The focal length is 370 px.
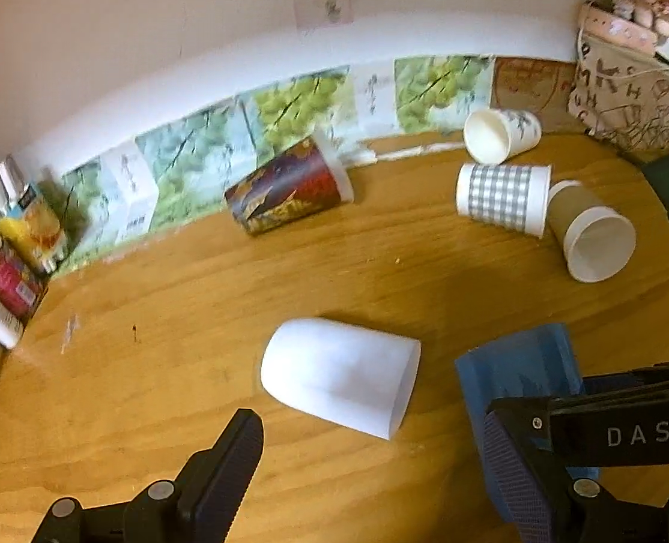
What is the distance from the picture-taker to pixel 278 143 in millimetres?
502

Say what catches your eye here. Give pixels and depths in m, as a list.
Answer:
- bag (633, 98): 0.355 m
- white cup (339, 377): 0.200 m

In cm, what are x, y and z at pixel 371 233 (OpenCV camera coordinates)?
(3.5, -3.7, 35.6)

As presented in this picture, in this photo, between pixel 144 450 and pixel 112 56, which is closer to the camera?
pixel 144 450

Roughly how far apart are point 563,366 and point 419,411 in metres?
0.10

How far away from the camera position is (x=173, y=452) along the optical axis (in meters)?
0.24

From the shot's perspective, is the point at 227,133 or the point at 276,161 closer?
the point at 276,161

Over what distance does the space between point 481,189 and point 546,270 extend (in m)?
0.09

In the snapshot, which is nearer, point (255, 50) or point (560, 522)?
point (560, 522)

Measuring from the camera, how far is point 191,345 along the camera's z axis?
11.86 inches

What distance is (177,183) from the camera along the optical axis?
49.8 cm

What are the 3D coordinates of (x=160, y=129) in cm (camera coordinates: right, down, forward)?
(-23.7, -19.8, 43.7)

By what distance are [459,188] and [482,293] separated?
10.1cm

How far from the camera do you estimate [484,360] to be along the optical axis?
177 millimetres

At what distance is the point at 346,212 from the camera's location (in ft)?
1.26

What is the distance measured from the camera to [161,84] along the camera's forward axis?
0.40 metres

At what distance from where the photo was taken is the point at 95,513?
65 millimetres

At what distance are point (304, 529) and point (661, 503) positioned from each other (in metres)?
0.25
